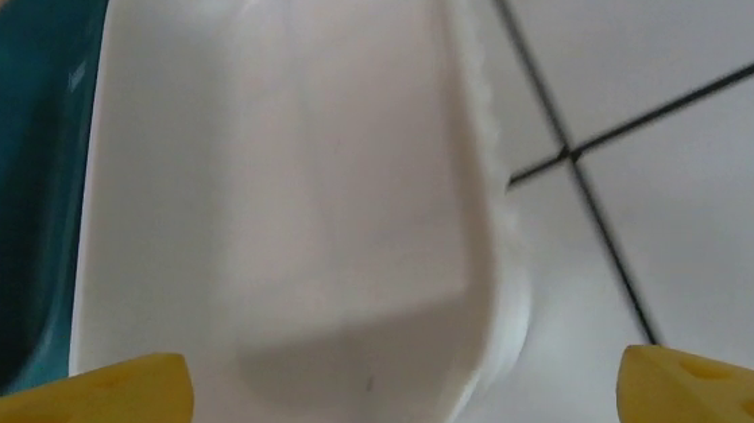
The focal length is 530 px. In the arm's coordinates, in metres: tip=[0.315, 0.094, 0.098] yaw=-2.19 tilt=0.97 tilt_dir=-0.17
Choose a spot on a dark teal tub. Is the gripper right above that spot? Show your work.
Dark teal tub: pixel (29, 81)
Going straight down, the gripper lands at: (556, 380)
Gap right in the image ≈ -0.321 m
Gap up in the image ≈ 0.196 m
Image right, in the arm's axes = (cos(yaw), sin(yaw)) = (cos(-2.19), sin(-2.19)) = (-0.580, -0.814)
Image up, in the arm's axes = (-sin(yaw), cos(yaw)) = (0.814, -0.580)
Move = gap right * image right + gap up * image up = -0.321 * (-0.580, -0.814) + 0.196 * (0.814, -0.580) = (0.346, 0.148) m
Target = tip + move = (0.315, 0.094) + (0.346, 0.148) = (0.661, 0.242) m
Distance to move = sqrt(0.346^2 + 0.148^2) = 0.376 m
Lined up (within 0.02 m)? 0.376 >= 0.02, so no
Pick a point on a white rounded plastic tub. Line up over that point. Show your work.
White rounded plastic tub: pixel (296, 229)
Going straight down, the gripper lands at: (556, 380)
Gap right in the image ≈ -0.103 m
Gap up in the image ≈ 0.064 m
Image right, in the arm's axes = (cos(yaw), sin(yaw)) = (cos(-2.19), sin(-2.19)) = (-0.580, -0.814)
Image up, in the arm's axes = (-sin(yaw), cos(yaw)) = (0.814, -0.580)
Move = gap right * image right + gap up * image up = -0.103 * (-0.580, -0.814) + 0.064 * (0.814, -0.580) = (0.112, 0.047) m
Target = tip + move = (0.315, 0.094) + (0.112, 0.047) = (0.427, 0.141) m
Distance to move = sqrt(0.112^2 + 0.047^2) = 0.121 m
Lined up to begin with (within 0.02 m)? 0.121 >= 0.02, so no
